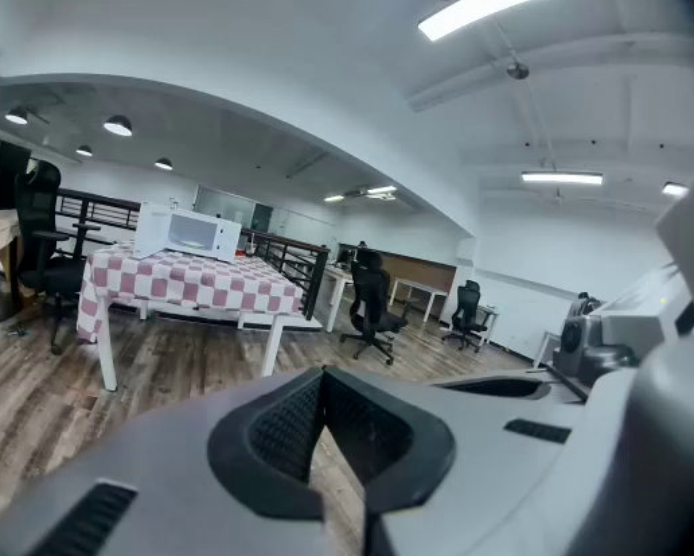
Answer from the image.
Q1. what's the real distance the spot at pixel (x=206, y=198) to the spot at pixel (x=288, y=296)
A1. 569.1cm

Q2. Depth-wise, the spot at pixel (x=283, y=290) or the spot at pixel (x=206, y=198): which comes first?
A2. the spot at pixel (x=283, y=290)

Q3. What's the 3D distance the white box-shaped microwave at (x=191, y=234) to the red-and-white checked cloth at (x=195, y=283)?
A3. 46.4cm

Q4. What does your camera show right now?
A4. I see an office-like room with a wooden-look floor, a table with a checked cloth and a white microwave on it, several black office chairs, and my gripper in the foreground.

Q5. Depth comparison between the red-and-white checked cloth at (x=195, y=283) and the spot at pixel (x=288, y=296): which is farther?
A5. the spot at pixel (x=288, y=296)

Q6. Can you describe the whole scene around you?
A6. I'm in a bright indoor space with white walls, ceiling lights and a wood-patterned floor. A table covered with a checked cloth stands to the left with a white microwave on it, and black office chairs and white desks are spread around the room. Dark railings run behind the table, and my grey and black gripper fills the foreground.

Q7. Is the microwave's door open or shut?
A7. The microwave's door is open.

